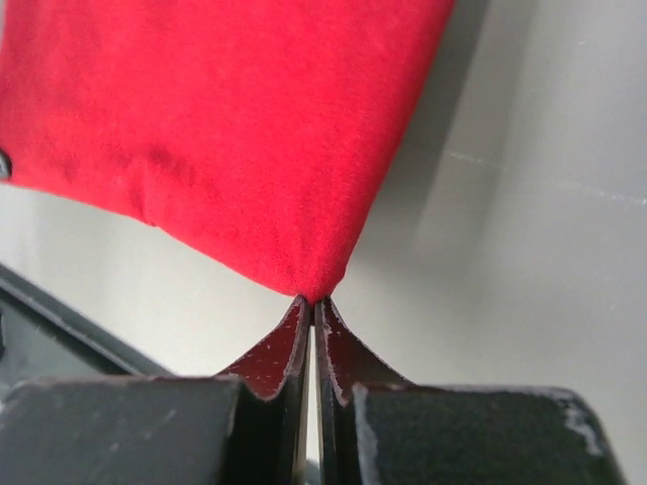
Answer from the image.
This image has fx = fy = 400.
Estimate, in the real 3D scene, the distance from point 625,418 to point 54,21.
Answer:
Approx. 32.9 cm
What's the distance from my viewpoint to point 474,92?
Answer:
Approx. 14.9 cm
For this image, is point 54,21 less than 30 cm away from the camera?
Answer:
Yes
